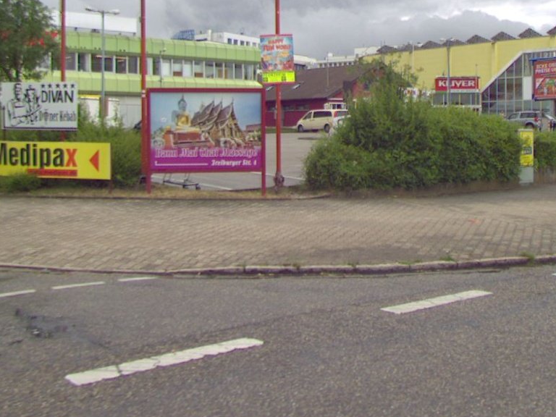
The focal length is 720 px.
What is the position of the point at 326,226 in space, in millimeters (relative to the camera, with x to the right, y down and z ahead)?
(770, 255, 11358)

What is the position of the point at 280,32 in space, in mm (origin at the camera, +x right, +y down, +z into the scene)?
(60, -3515, 14693)

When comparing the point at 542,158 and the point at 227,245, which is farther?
the point at 542,158

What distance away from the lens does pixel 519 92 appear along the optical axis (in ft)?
248

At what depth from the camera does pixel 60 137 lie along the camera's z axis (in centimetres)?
1612

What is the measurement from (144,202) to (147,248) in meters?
4.24

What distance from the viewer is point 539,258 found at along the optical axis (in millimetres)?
9376

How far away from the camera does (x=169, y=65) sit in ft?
208

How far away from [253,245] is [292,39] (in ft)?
20.5

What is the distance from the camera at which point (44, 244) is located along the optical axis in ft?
32.6

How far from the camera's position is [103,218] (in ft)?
38.7

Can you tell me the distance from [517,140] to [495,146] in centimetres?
77

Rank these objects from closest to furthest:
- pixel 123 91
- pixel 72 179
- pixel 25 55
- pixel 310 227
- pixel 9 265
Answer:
pixel 9 265, pixel 310 227, pixel 72 179, pixel 25 55, pixel 123 91

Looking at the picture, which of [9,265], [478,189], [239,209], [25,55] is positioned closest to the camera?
[9,265]

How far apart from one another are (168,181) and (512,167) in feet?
28.7

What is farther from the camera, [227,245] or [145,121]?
[145,121]

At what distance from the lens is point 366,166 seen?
50.7ft

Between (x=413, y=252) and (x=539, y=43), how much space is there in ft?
246

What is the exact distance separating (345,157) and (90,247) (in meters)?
7.03

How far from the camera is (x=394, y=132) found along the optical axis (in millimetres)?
16085

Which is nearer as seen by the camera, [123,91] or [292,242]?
[292,242]

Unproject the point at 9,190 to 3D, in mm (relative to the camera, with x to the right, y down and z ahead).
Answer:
(-5449, -372, 14821)

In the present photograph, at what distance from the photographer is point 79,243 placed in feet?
32.3
